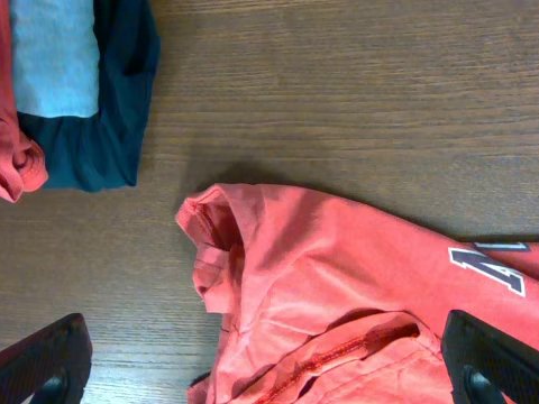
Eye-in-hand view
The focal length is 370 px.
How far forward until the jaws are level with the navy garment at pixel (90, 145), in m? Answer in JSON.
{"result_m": 0.167}
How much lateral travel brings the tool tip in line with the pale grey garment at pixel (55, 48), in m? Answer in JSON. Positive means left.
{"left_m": 0.119}
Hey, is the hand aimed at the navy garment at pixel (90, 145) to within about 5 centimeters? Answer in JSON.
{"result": false}
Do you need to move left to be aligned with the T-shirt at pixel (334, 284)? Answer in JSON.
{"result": false}
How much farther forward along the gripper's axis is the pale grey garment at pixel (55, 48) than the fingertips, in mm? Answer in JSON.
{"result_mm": 149}
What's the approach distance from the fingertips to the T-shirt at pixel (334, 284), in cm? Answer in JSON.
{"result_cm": 12.6}
